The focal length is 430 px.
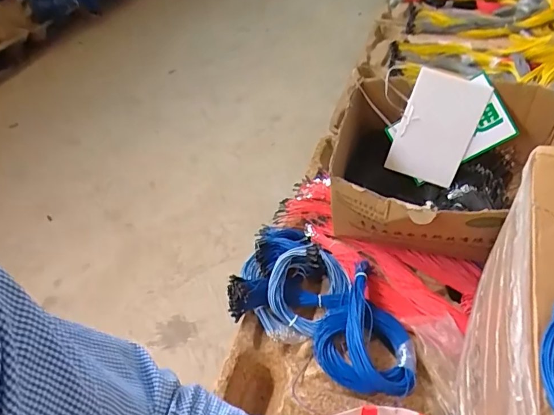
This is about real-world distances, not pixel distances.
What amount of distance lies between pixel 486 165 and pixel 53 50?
1.749m

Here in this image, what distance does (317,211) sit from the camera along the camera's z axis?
4.413 ft

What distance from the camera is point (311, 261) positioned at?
1.137 meters

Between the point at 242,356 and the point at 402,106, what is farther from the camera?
the point at 402,106

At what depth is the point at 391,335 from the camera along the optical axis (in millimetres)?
1016

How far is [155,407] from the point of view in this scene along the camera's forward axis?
328mm

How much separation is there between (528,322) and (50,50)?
195.9 cm

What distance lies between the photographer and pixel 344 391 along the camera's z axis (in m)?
0.965

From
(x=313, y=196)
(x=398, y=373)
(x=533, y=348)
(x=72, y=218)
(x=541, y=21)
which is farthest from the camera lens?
(x=541, y=21)

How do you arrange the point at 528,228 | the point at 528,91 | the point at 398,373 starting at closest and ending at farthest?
1. the point at 528,228
2. the point at 398,373
3. the point at 528,91

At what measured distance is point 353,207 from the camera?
1062mm

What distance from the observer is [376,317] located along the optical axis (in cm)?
102.4

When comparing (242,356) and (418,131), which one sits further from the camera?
(418,131)

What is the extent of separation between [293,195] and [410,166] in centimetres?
37.9

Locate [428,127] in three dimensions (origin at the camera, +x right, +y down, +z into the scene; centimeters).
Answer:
(42.9, -22.6, 121.4)

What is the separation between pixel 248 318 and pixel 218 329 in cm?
17.5

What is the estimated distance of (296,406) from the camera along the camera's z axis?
92.8 cm

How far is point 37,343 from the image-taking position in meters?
0.260

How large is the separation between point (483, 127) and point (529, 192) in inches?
21.64

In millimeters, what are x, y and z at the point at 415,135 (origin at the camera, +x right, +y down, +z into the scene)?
(396, -206, 1227)

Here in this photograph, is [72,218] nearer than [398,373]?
No

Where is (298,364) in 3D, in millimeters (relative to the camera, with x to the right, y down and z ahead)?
(52, 372, 1014)

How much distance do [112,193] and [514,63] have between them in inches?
62.75
